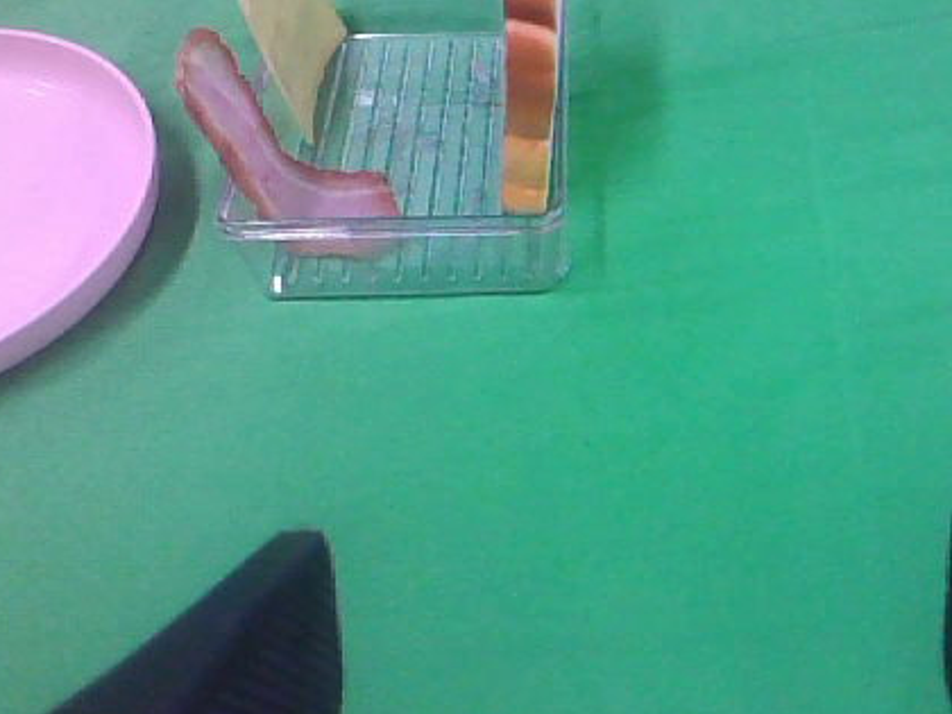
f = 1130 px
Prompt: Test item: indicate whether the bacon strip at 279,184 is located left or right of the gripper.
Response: left

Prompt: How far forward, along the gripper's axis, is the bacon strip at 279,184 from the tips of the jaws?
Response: approximately 0.361 m

